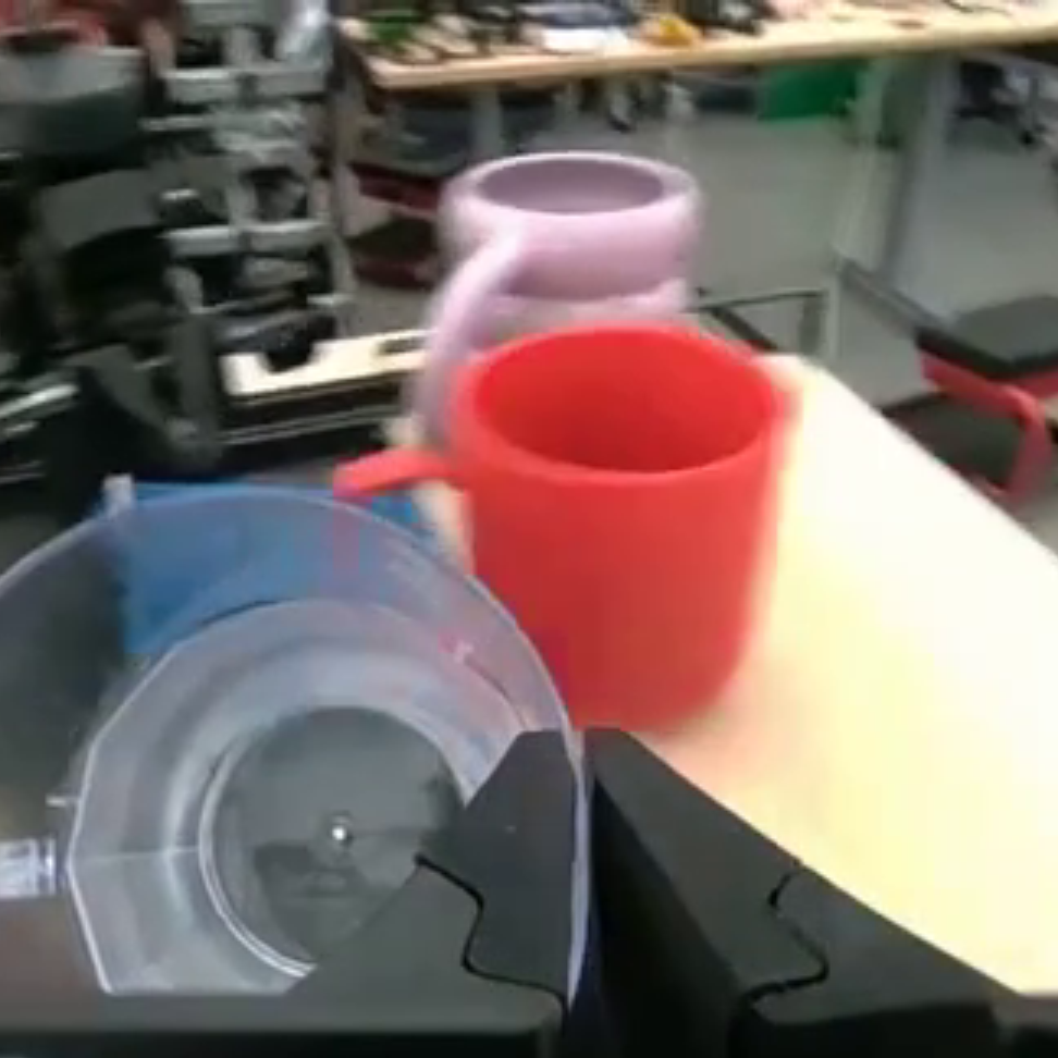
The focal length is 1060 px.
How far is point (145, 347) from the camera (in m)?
0.51
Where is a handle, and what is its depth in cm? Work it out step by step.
Pixel: (458, 311)
Endpoints: (418, 420), (498, 234)
Apparent size = √((498 − 418)² + (420 − 234)²) = 202 px
Physical size ≈ 6.5 cm
Depth = focal length × physical size ÷ apparent size = 1060 × 6.5 ÷ 202 = 34.1 cm
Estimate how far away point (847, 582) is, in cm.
35.6
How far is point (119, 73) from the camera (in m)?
0.50
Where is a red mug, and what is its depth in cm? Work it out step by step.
Pixel: (618, 419)
Endpoints: (480, 360), (754, 622)
Apparent size = √((754 − 480)² + (622 − 360)²) = 379 px
Physical size ≈ 10.2 cm
Depth = focal length × physical size ÷ apparent size = 1060 × 10.2 ÷ 379 = 28.5 cm
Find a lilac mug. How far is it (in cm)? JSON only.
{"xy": [569, 223], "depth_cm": 33.7}
